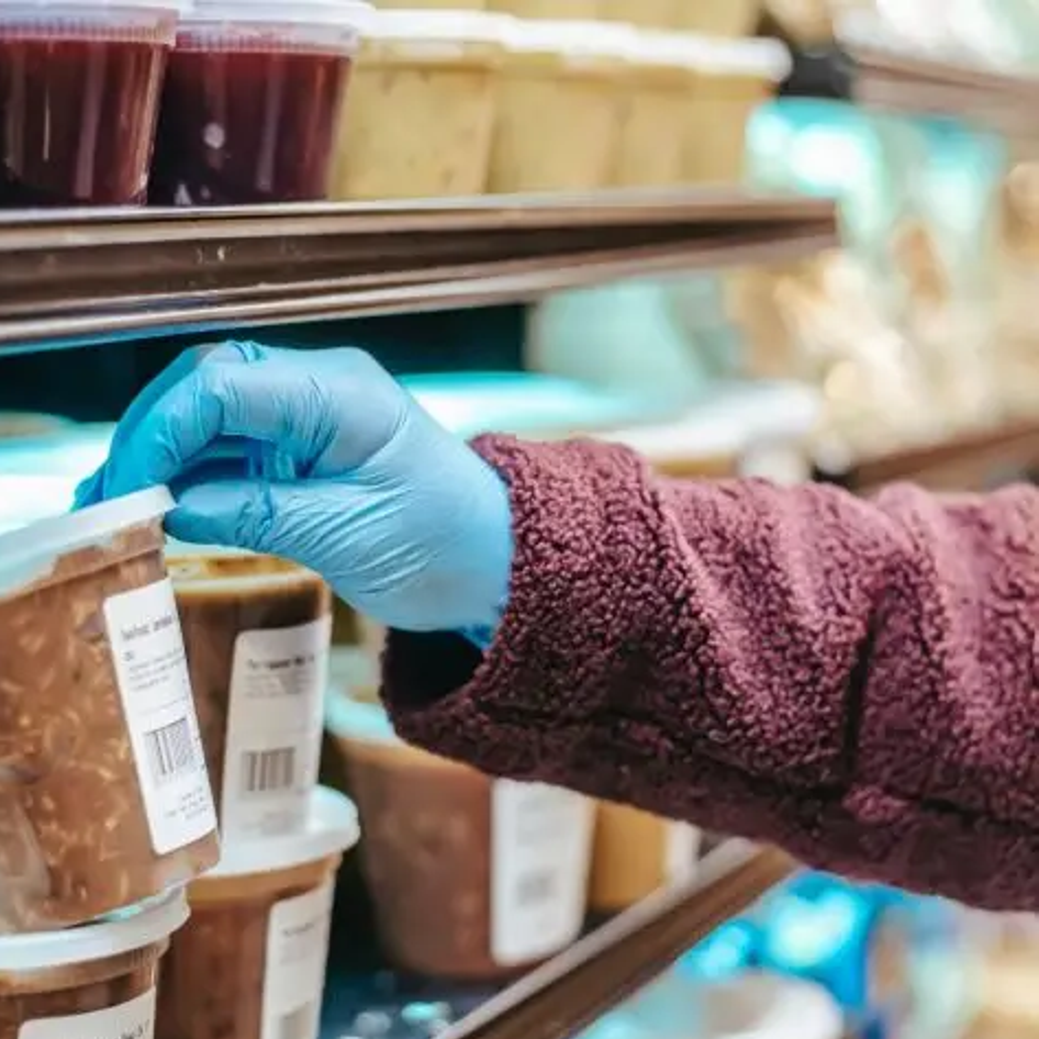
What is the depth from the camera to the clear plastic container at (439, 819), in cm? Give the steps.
Edge pixels: (336, 649), (571, 941)
Actual size across the line of sight ≈ 29.2 cm
Apparent size = sqrt((571 - 336)^2 + (941 - 649)^2) = 375 px
Focal length ≈ 1980 px
Distance = focal length * actual size / apparent size = 1980 * 29.2 / 375 = 154.2 cm
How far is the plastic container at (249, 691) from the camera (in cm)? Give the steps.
Edge pixels: (243, 552), (300, 830)
Actual size across the line of sight ≈ 17.2 cm
Apparent size = sqrt((300 - 243)^2 + (830 - 552)^2) = 284 px
Distance = focal length * actual size / apparent size = 1980 * 17.2 / 284 = 119.9 cm
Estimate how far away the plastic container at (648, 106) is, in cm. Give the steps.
Edge pixels: (660, 29), (648, 185)
Actual size across the line of sight ≈ 13.7 cm
Apparent size = sqrt((660 - 648)^2 + (185 - 29)^2) = 156 px
Distance = focal length * actual size / apparent size = 1980 * 13.7 / 156 = 173.9 cm
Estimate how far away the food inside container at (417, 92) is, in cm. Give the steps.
Edge pixels: (417, 9), (417, 198)
Actual size across the line of sight ≈ 12.9 cm
Apparent size = 198 - 9 = 189 px
Distance = focal length * actual size / apparent size = 1980 * 12.9 / 189 = 135.1 cm
